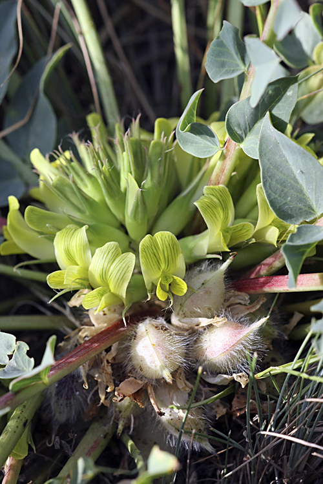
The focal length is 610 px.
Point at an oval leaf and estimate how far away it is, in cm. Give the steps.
Location: (196, 132)
Opposite edges: (188, 100), (204, 157)
Span in the image = √((204 - 188)² + (157 - 100)²) = 59 px
True span ≈ 1.7 cm
Depth = focal length · true span / span in the image = 610 · 1.7 / 59 = 17.6 cm
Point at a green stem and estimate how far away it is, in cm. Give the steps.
Location: (92, 441)
Opposite edges: (59, 477), (110, 415)
Span in the image = √((110 - 59)² + (477 - 415)²) = 80 px
True span ≈ 2.5 cm
Depth = focal length · true span / span in the image = 610 · 2.5 / 80 = 19.1 cm
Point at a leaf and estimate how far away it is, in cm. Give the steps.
Location: (37, 120)
Opposite edges: (26, 157), (40, 59)
Span in the image = √((40 - 26)² + (157 - 59)²) = 99 px
True span ≈ 3.9 cm
Depth = focal length · true span / span in the image = 610 · 3.9 / 99 = 24.0 cm
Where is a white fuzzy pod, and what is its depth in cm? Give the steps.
Location: (228, 346)
Opposite edges: (196, 358), (266, 320)
Span in the image = √((266 - 196)² + (358 - 320)²) = 80 px
True span ≈ 2.3 cm
Depth = focal length · true span / span in the image = 610 · 2.3 / 80 = 17.5 cm
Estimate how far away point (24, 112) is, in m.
0.25
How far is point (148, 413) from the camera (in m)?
0.19
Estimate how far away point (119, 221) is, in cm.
19.3
